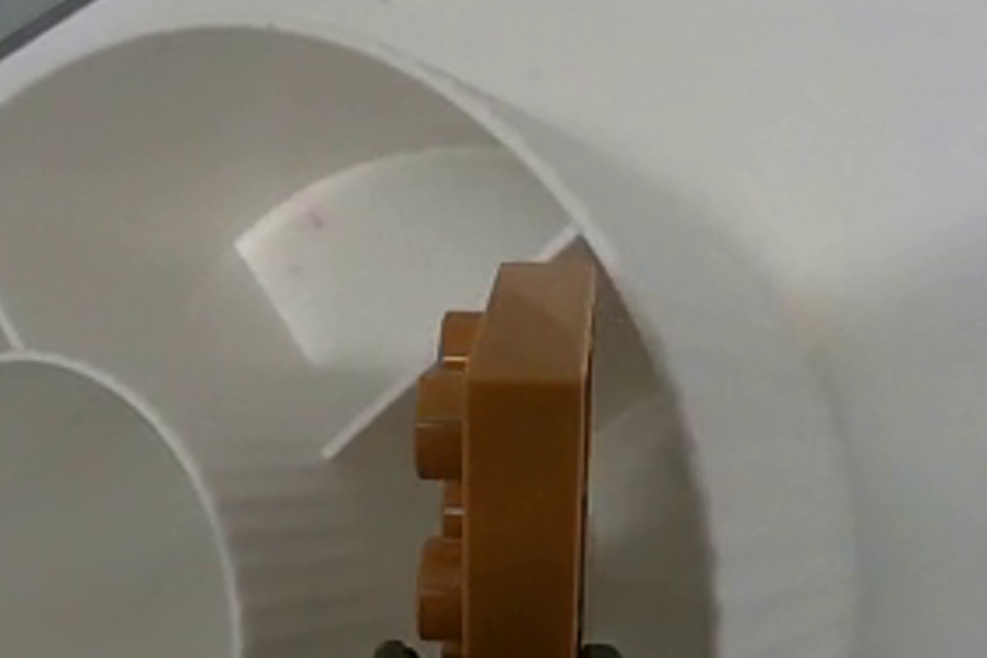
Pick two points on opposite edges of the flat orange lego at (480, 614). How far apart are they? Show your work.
Actual size ≈ 1.5 cm
Endpoints: (417, 612), (581, 619)
Size in the image = √((581 - 417)² + (619 - 612)²) = 164 px
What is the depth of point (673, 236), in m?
0.24
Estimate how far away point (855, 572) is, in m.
0.23
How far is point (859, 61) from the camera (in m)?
0.23
